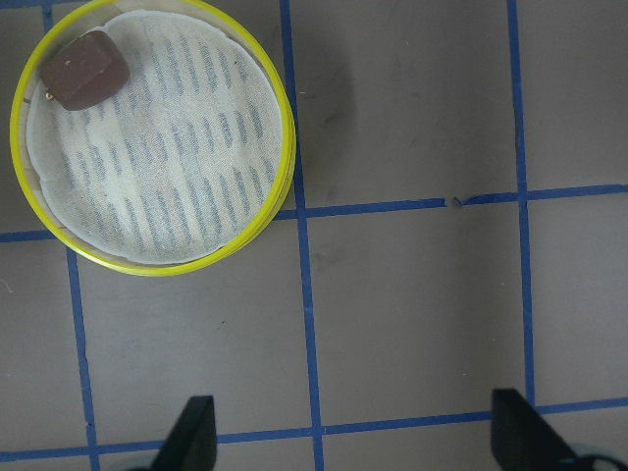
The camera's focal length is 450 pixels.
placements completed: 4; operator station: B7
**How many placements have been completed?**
4 placements

**For pixel (494, 148) and the point at (152, 137), which is farther from the camera? Return JSON.**
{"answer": "pixel (494, 148)"}

**From the camera, how far is pixel (447, 410) in centimetres? No need to be exact. Return JSON.**
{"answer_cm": 50}

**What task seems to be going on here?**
The gripper may be about to pick up the brown block or may have just placed it in the round container, but the photo doesn't show which.

**What's the camera's distance to pixel (152, 286) in centimetres? No need to be exact. Return JSON.**
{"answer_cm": 48}

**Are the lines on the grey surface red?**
No, the lines on the surface are blue.

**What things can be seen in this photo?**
A round yellow-rimmed container lined with a striped cloth, a small dark reddish-brown block, a grey surface with blue grid lines, and dark gripper tips.

**How distant is the point at (152, 137) from pixel (494, 148) in centimetres? No need to be exact. Return JSON.**
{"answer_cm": 34}

